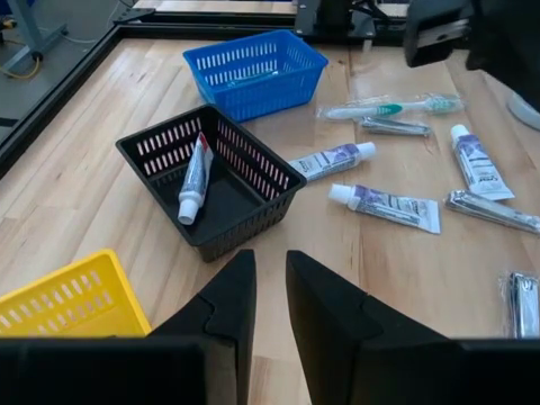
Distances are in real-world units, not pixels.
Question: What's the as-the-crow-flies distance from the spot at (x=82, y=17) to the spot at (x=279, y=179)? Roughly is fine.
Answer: 344cm

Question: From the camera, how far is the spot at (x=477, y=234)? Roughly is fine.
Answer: 34cm

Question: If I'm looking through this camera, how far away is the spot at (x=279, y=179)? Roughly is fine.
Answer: 33cm

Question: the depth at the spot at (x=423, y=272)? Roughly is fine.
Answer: 31cm

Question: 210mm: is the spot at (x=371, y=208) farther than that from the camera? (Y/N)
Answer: Y

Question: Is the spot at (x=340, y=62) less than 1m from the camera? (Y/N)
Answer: Y

